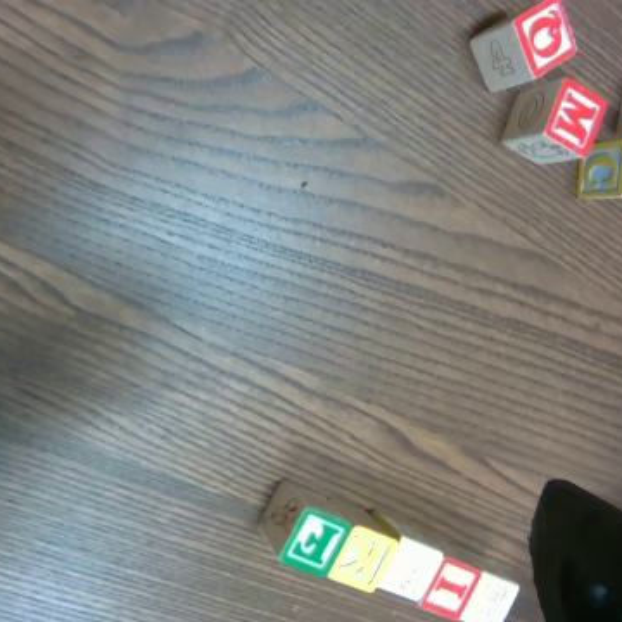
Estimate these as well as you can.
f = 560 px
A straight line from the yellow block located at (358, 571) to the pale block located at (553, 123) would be 0.241 metres long.
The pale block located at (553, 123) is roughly 0.043 metres across.
